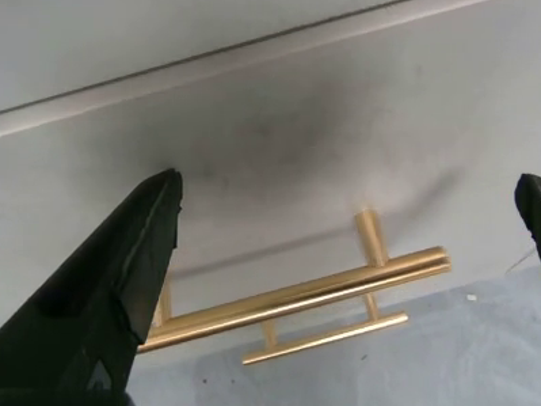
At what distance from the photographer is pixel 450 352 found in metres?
0.579

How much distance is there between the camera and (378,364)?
598 millimetres

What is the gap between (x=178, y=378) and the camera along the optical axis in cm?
67.0

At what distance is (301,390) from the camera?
24.27 inches

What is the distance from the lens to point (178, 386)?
2.194 ft

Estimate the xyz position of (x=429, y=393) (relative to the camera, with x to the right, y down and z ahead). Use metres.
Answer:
(0.211, 0.253, 0.570)

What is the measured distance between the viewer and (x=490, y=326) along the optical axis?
57.7 cm

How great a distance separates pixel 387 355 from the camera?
0.599m

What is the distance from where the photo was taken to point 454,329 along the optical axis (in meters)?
0.587

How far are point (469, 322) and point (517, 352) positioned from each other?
7.0 centimetres

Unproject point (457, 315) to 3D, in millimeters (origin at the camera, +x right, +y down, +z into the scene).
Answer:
(260, 157, 592)

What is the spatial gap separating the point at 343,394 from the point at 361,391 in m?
0.024

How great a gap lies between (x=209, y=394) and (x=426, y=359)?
1.024 feet

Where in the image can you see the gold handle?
(293, 298)

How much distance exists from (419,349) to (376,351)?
0.195ft
